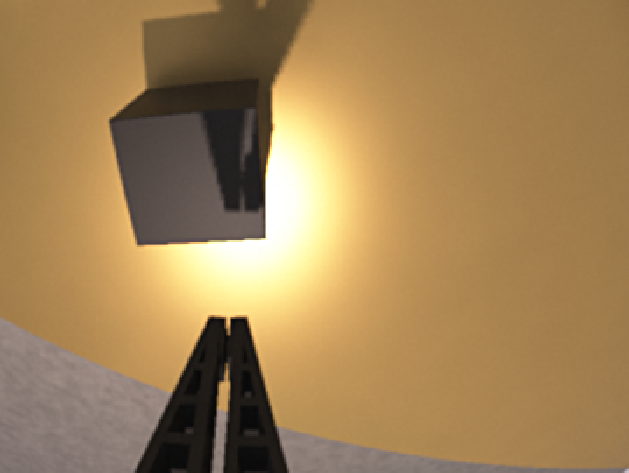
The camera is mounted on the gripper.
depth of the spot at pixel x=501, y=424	14.8 in.
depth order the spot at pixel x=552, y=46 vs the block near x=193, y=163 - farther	The spot at pixel x=552, y=46.
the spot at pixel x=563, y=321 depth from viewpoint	11.9 in.
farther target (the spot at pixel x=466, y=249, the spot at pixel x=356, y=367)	The spot at pixel x=356, y=367.
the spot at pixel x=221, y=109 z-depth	5.5 in.
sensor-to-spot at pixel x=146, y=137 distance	5.5 in.
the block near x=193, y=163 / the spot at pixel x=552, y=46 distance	7.6 in.
